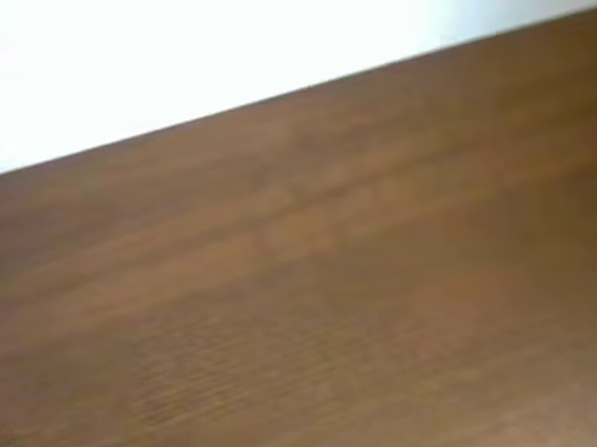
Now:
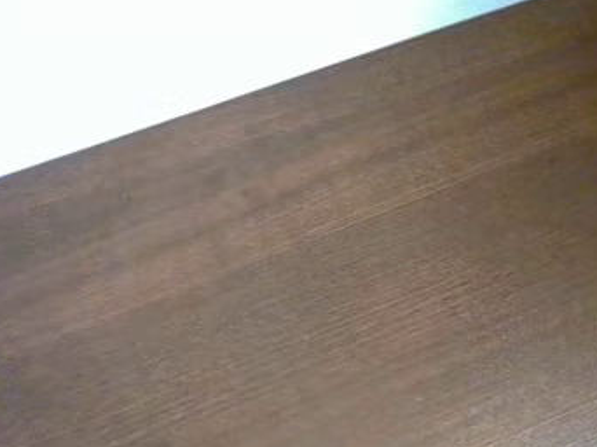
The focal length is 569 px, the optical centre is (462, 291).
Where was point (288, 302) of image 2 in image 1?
[328, 299]
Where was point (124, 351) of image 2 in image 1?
[164, 338]
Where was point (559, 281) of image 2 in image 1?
[596, 293]
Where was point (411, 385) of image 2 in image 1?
[445, 387]
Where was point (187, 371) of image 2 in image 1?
[225, 361]
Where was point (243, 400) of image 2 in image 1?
[279, 393]
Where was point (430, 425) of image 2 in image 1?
[462, 428]
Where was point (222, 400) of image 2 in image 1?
[258, 392]
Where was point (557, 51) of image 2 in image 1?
out of view
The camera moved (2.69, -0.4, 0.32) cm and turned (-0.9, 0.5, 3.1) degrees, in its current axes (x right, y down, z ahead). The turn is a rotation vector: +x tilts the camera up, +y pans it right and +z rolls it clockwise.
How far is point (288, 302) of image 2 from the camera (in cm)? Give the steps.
Match in image 1: (328, 299)
Lens distortion: small
With the camera's turn undone = (328, 299) rotated by (0.9, -0.5, -3.1) degrees = (323, 297)
Disparity in x = 323 - 288 = 35 px
Pixels from centre = 323 - 462 = -139 px
Depth = (focal length * move right - pixels from centre * move ahead) / disparity = (569 * 2.69 - (-139) * 0.32) / 35 = (1530.61 - (-44.48)) / 35 = 1575.09 / 35 = 45.0 cm
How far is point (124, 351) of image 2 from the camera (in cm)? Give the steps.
Match in image 1: (164, 338)
Lens distortion: small
With the camera's turn undone = (164, 338) rotated by (0.9, -0.5, -3.1) degrees = (161, 345)
Disparity in x = 161 - 124 = 37 px
Pixels from centre = 161 - 462 = -301 px
Depth = (focal length * move right - pixels from centre * move ahead) / disparity = (569 * 2.69 - (-301) * 0.32) / 37 = (1530.61 - (-96.32)) / 37 = 1626.93 / 37 = 44.0 cm
